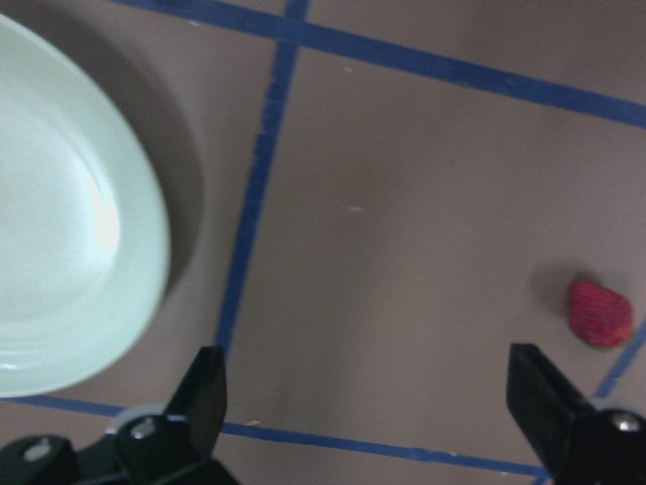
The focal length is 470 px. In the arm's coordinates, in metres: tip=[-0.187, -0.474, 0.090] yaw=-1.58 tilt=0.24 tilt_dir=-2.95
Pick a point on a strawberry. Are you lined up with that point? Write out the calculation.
Strawberry: at (600, 315)
Going straight down, the gripper lands at: (347, 239)
Error right in the image ≈ 0.129 m
Error up in the image ≈ -0.040 m
Image right, in the arm's axes = (cos(yaw), sin(yaw)) = (cos(-1.58), sin(-1.58)) = (-0.009, -1.000)
Image up, in the arm's axes = (-sin(yaw), cos(yaw)) = (1.000, -0.009)
Move = error right × image right + error up × image up = 0.129 × (-0.009, -1.000) + (-0.040) × (1.000, -0.009) = (-0.041, -0.129) m
Goal = tip + move = (-0.187, -0.474) + (-0.041, -0.129) = (-0.228, -0.603) m
Distance to move = √((-0.041)² + (-0.129)²) = 0.135 m
Lined up (within 0.02 m)? 0.135 ≥ 0.02, so no
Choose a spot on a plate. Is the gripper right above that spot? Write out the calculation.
Plate: at (86, 245)
Going straight down, the gripper lands at: (347, 239)
Error right in the image ≈ -0.130 m
Error up in the image ≈ 0.005 m
Image right, in the arm's axes = (cos(yaw), sin(yaw)) = (cos(-1.58), sin(-1.58)) = (-0.009, -1.000)
Image up, in the arm's axes = (-sin(yaw), cos(yaw)) = (1.000, -0.009)
Move = error right × image right + error up × image up = -0.130 × (-0.009, -1.000) + 0.005 × (1.000, -0.009) = (0.006, 0.130) m
Goal = tip + move = (-0.187, -0.474) + (0.006, 0.130) = (-0.181, -0.344) m
Distance to move = √(0.006² + 0.130²) = 0.130 m
Lined up (within 0.02 m)? 0.130 ≥ 0.02, so no
